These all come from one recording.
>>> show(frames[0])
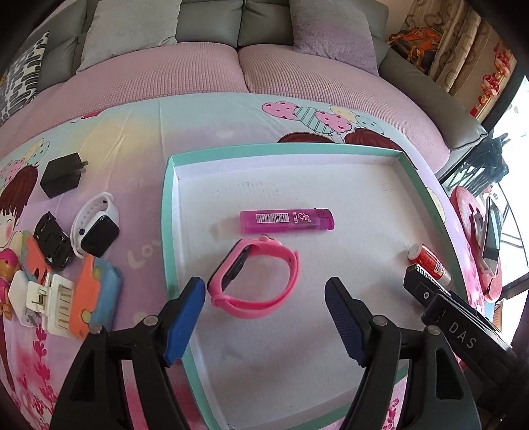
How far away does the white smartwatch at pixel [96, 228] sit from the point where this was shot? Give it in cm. 12.2 cm
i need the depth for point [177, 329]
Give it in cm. 7.4 cm
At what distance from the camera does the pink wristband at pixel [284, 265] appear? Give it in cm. 15.9 cm
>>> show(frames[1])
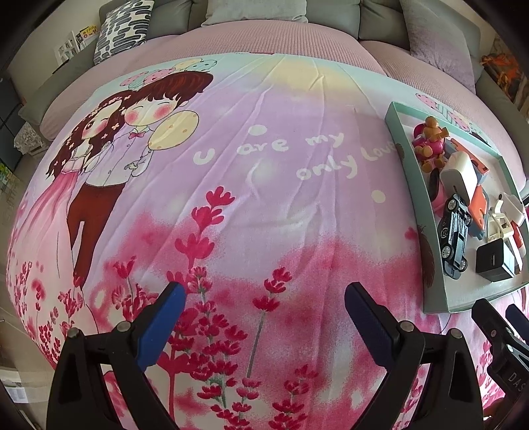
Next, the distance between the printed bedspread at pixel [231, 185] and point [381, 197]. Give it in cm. 13.2 cm
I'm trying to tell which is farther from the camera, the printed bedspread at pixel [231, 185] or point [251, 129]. point [251, 129]
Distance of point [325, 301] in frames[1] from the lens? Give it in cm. 12.7 cm
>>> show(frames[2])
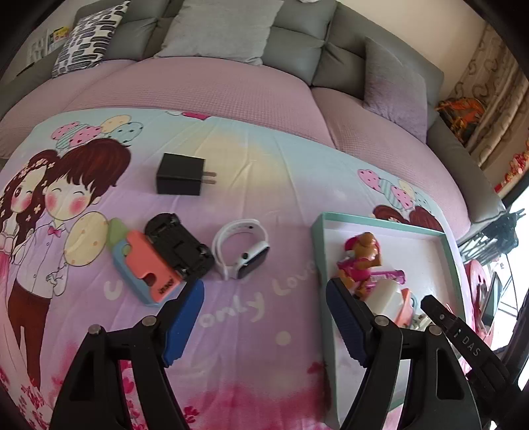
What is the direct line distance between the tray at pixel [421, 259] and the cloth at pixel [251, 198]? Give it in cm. 28.9 cm
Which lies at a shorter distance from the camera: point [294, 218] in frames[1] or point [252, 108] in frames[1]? point [294, 218] in frames[1]
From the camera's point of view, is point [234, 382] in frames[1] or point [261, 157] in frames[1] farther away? point [261, 157] in frames[1]
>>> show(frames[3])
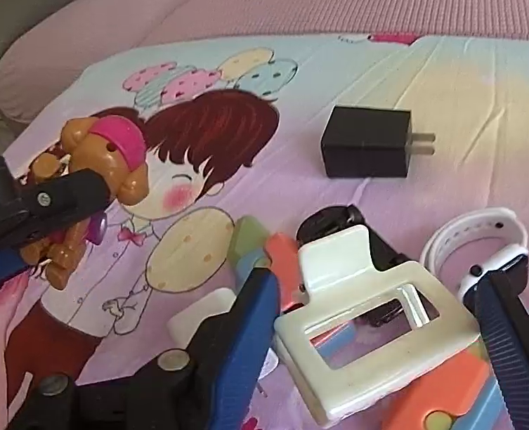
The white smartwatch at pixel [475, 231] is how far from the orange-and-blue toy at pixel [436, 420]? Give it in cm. 10.1 cm
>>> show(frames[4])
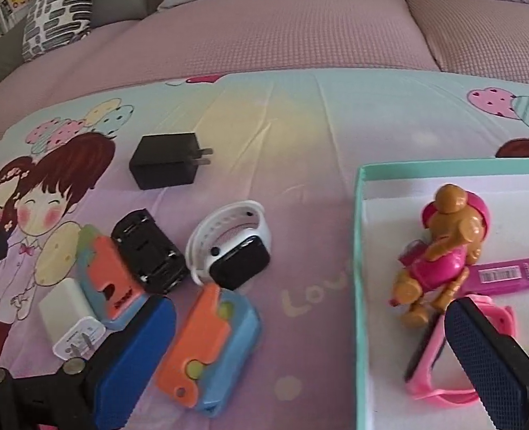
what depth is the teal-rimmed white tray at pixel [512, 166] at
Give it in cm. 16.6 cm
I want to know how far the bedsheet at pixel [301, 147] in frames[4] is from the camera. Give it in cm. 25.6 cm
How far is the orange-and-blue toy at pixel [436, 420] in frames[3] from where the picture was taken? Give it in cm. 14.6 cm
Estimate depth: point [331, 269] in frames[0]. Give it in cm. 16.3 cm
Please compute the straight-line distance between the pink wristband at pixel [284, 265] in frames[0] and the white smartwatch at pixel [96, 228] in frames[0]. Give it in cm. 15.8 cm
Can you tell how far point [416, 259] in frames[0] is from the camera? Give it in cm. 16.7 cm
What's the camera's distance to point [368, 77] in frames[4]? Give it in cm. 30.7 cm
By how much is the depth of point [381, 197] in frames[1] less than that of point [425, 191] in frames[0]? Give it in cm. 4.4 cm
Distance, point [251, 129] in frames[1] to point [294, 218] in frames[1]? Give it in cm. 10.7 cm
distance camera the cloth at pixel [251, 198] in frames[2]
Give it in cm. 23.5 cm
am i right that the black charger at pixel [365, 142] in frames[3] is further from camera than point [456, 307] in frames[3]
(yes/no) yes
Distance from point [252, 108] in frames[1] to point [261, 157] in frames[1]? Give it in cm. 7.9 cm
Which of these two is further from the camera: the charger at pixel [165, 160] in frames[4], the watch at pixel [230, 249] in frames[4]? the charger
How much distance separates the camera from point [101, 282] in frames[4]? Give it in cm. 19.9 cm
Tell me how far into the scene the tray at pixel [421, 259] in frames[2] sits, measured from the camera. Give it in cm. 25.8 cm
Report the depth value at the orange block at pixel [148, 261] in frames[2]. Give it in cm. 15.3 cm
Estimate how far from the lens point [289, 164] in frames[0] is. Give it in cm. 20.3 cm
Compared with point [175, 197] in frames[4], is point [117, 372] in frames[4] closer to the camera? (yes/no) yes
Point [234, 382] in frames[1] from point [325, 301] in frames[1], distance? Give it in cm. 8.3 cm
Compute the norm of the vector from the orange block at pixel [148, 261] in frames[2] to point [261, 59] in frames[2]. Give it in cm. 76.7 cm
